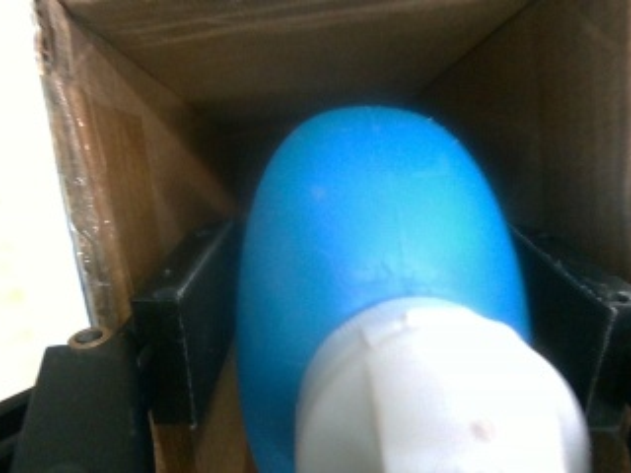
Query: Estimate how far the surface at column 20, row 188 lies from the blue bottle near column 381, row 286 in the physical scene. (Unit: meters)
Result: Approximately 0.24 m
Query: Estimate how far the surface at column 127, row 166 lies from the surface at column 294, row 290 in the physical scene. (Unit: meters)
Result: Approximately 0.05 m
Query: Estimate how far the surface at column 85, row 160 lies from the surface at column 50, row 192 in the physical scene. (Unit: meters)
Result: Approximately 0.21 m
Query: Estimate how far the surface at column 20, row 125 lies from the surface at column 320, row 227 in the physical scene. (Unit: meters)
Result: Approximately 0.23 m
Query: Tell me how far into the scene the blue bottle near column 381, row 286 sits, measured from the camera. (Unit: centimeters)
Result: Approximately 7 cm
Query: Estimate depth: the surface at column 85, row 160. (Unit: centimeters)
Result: Approximately 7 cm
